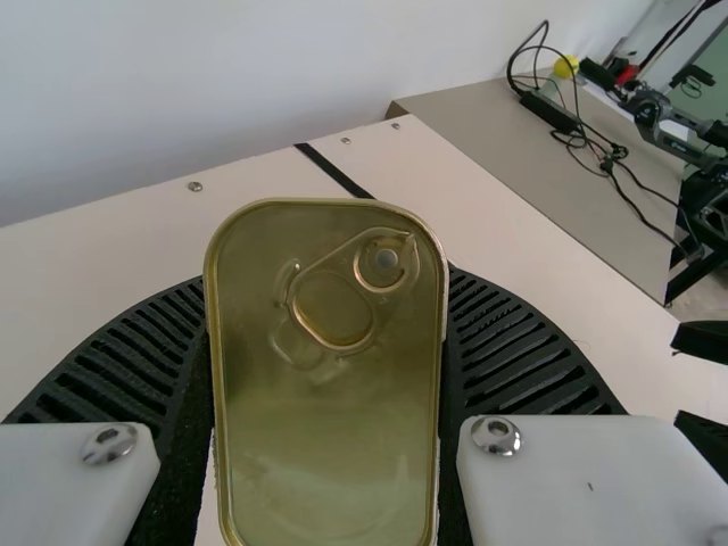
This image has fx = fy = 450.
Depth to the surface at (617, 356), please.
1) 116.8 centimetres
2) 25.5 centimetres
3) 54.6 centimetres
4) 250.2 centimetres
3
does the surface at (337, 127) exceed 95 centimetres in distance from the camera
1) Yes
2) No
2
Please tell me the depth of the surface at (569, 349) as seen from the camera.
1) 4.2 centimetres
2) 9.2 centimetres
2
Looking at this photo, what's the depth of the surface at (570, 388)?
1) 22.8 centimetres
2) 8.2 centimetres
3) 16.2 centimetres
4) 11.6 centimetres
2
